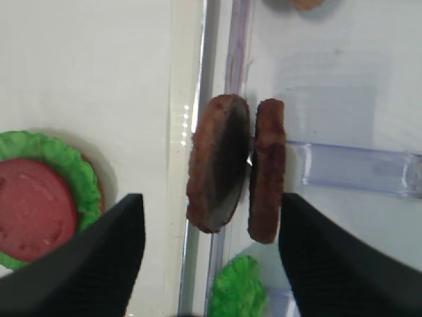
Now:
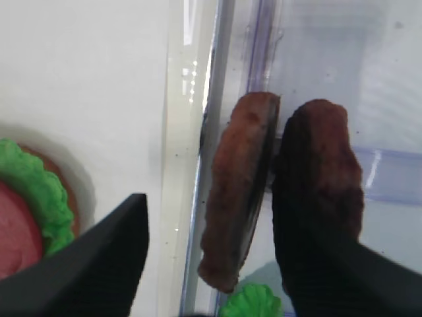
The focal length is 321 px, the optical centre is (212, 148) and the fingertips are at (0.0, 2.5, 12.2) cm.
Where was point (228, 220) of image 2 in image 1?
[201, 170]
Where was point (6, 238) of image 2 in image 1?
[51, 210]
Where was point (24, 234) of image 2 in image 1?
[65, 208]
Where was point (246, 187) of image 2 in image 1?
[212, 148]
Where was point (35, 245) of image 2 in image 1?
[73, 217]
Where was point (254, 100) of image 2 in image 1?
[221, 98]
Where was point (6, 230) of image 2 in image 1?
[52, 204]
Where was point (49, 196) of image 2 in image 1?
[84, 180]
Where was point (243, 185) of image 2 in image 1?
[210, 147]
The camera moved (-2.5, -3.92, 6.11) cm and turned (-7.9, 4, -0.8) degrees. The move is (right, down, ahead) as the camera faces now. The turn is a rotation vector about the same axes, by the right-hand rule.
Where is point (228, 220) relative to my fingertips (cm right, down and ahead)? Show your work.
Match in image 1: (201, 170)
Lens distortion: small
Corrected for the turn = (201, 170) rotated by (7.9, -4, 0.8) degrees = (178, 125)
Shift in y = 125 - 220 = -95 px
Pixels from centre = 125 - 148 = -23 px
Depth = (focal length * move down - pixels from centre * move ahead) / shift = (321 * (-3.92) - (-23) * 6.11) / (-95) = (-1258.32 - (-140.53)) / (-95) = -1117.79 / (-95) = 11.8 cm
Right of the camera = (x - centre x) * depth / focal length = (228 - 212) * 11.8 / 321 = 0.6 cm
Down from the camera = (y - centre y) * depth / focal length = (220 - 148) * 11.8 / 321 = 2.6 cm
From the fingertips = (right, down, depth) - fingertips = (0.6, 2.6, 11.8) - (0.0, 2.5, 12.2) = (0.6, 0.1, -0.4) cm
Between the fingers? yes
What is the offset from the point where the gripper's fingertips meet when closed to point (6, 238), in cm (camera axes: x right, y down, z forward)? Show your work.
Match in image 1: (51, 210)
Lens distortion: small
Corrected for the turn = (51, 210) rotated by (7.9, -4, 0.8) degrees = (24, 164)
Shift in y = 164 - 238 = -74 px
Pixels from centre = 164 - 148 = 16 px
Depth = (focal length * move down - pixels from centre * move ahead) / shift = (321 * (-3.92) - 16 * 6.11) / (-74) = (-1258.32 - 97.76) / (-74) = -1356.08 / (-74) = 18.3 cm
Right of the camera = (x - centre x) * depth / focal length = (6 - 212) * 18.3 / 321 = -11.7 cm
Down from the camera = (y - centre y) * depth / focal length = (238 - 148) * 18.3 / 321 = 5.1 cm
From the fingertips = (right, down, depth) - fingertips = (-11.7, 5.1, 18.3) - (0.0, 2.5, 12.2) = (-11.7, 2.6, 6.1) cm
Between the fingers? no
